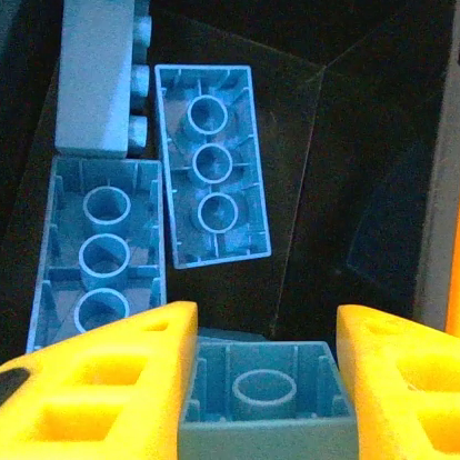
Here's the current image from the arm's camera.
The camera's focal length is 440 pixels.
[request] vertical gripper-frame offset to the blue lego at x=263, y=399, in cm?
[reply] 0.9 cm down.
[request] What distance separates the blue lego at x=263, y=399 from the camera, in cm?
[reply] 9.0 cm.
